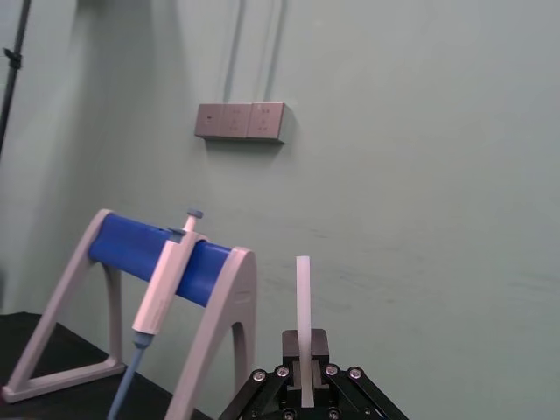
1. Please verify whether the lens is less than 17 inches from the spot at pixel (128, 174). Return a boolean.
False
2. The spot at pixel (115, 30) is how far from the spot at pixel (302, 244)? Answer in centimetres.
They're about 106 centimetres apart.
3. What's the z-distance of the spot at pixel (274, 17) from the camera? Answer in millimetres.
868 millimetres or so.
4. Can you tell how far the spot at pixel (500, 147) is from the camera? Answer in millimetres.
597 millimetres or so.
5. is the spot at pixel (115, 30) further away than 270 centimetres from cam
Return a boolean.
False
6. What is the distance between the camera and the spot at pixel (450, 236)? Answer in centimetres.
Its depth is about 62 centimetres.
